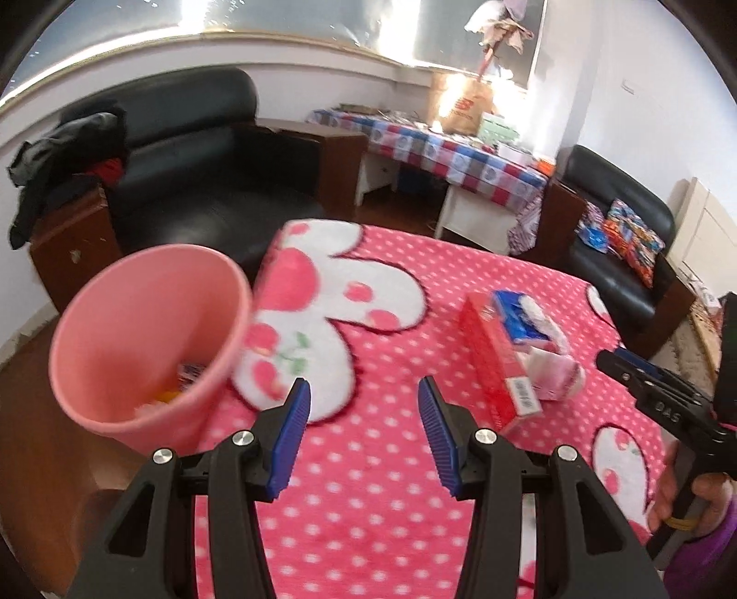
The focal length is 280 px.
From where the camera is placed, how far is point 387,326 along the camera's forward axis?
276 millimetres

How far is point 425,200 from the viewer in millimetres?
1847

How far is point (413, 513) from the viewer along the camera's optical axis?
0.513 ft

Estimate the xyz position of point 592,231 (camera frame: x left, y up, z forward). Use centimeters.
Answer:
(-99.1, 35.5, 91.5)

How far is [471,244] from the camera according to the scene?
1.412 meters

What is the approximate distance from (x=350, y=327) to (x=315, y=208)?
23.48 inches

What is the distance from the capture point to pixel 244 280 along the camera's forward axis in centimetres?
24.2

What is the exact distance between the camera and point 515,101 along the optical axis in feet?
3.892

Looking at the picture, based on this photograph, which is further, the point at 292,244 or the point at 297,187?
the point at 297,187

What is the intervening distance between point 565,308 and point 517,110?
1609 millimetres

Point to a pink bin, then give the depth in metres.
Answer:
(148,341), 0.298 metres

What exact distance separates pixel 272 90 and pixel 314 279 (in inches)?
54.63

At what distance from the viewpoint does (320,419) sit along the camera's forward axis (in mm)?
199

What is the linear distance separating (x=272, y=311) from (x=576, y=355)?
364 mm

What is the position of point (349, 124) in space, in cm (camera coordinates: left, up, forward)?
(9.0, 100.5, 127.6)

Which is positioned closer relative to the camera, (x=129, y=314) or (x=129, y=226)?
(x=129, y=314)

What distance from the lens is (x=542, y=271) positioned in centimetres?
38.5

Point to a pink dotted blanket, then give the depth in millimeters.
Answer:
(369, 484), 169 millimeters

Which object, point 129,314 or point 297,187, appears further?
point 297,187
